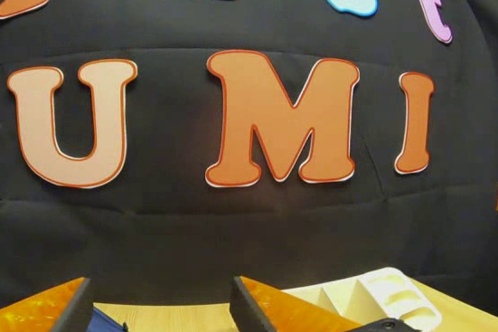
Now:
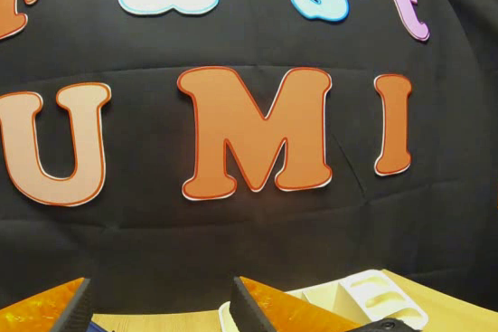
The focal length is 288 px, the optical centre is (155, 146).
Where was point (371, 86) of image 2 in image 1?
[396, 83]
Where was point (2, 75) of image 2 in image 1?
[21, 50]
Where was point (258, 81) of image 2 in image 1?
[288, 69]
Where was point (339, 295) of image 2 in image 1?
[356, 291]
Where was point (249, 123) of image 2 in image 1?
[277, 110]
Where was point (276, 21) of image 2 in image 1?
[307, 10]
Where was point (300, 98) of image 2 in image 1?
[328, 88]
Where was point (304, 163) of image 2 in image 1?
[328, 155]
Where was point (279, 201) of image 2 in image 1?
[302, 192]
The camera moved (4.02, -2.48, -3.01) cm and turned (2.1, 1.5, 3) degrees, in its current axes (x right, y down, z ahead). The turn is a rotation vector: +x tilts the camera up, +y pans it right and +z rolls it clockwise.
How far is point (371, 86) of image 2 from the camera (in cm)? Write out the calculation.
Match in image 1: (396, 83)
Lens distortion: too large to triangulate
Estimated depth ≈ 67.8 cm
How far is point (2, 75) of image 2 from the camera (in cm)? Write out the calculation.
Match in image 1: (21, 50)
Lens distortion: too large to triangulate
Estimated depth ≈ 76.5 cm
